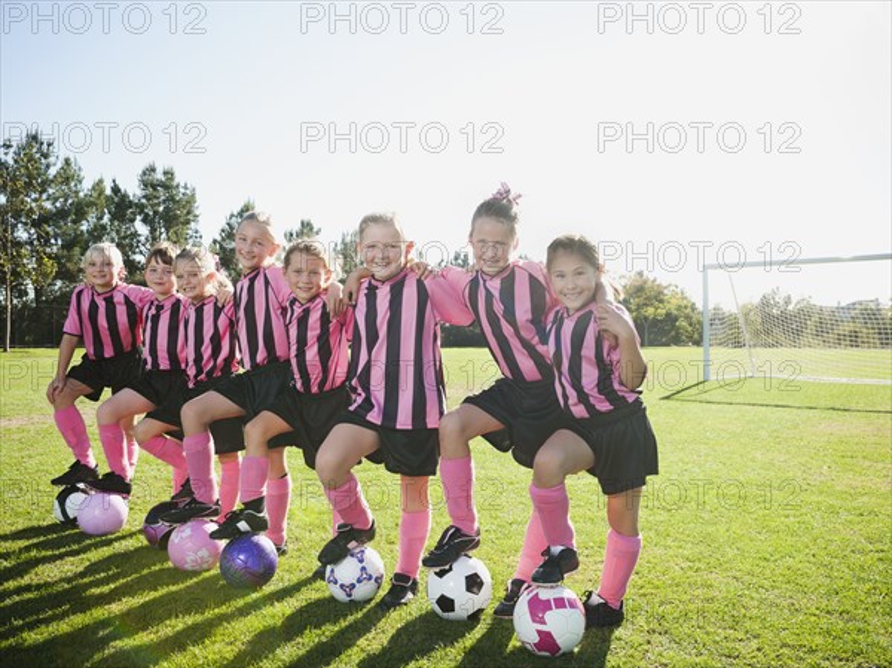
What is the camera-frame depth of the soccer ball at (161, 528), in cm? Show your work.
Edge pixels: (164, 501), (154, 547)
True size across the view: about 31.6 cm
Apparent size = sqrt((164 - 154)^2 + (547 - 501)^2) = 47 px
Focal length: about 640 px
Distance from the camera = focal length * true size / apparent size = 640 * 31.6 / 47 = 430.3 cm
